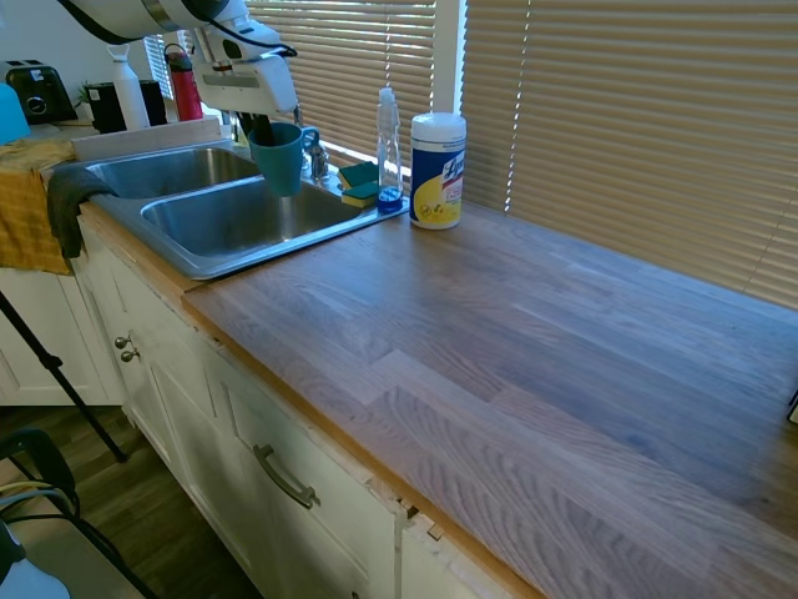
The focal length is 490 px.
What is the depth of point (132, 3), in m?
0.562
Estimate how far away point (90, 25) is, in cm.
58.3
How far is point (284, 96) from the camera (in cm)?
68.9
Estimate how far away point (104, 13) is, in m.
0.570
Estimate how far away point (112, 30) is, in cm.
59.1
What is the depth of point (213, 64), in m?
0.705
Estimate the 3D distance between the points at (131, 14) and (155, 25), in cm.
2.6
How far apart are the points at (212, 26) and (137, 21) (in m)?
0.101
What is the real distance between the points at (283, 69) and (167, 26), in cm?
14.9
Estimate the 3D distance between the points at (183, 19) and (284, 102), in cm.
15.5
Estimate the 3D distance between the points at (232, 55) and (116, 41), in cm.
13.8
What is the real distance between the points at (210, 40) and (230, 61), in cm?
3.8
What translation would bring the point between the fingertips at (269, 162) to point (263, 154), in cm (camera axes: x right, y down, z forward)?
-0.4, -0.8, -2.3
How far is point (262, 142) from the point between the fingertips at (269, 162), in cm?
4.5
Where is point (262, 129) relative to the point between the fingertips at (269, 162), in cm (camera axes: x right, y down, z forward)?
0.1, -3.9, -5.0
